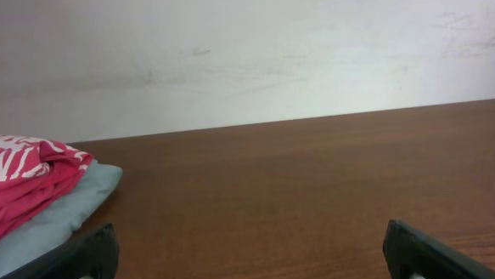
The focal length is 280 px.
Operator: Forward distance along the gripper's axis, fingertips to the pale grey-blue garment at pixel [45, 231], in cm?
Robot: 16.2 centimeters
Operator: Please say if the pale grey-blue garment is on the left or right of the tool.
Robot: left
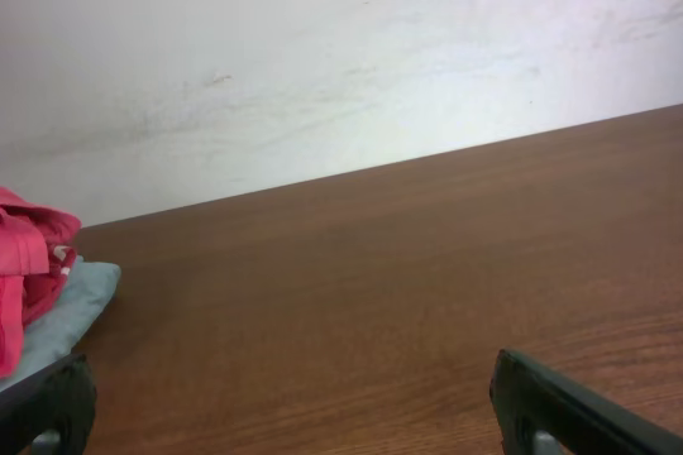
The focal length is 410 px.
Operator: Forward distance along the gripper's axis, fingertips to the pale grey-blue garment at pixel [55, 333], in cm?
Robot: 20.8 centimeters
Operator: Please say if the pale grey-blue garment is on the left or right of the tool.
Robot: left
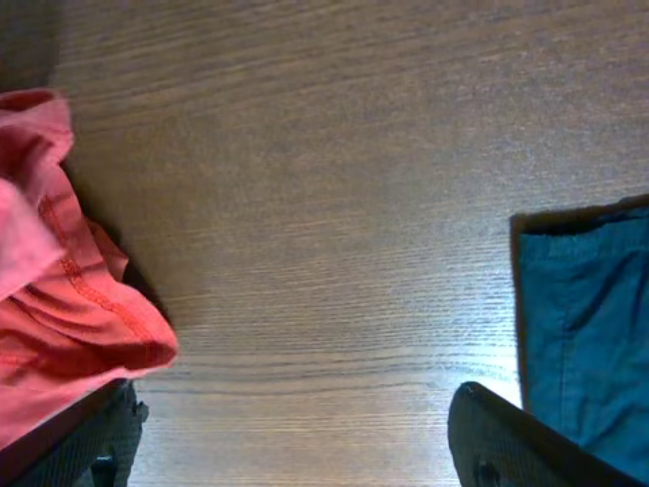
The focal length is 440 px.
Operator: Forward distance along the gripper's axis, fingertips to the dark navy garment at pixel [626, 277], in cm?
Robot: 11.1 centimeters
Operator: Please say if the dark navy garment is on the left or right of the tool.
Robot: right
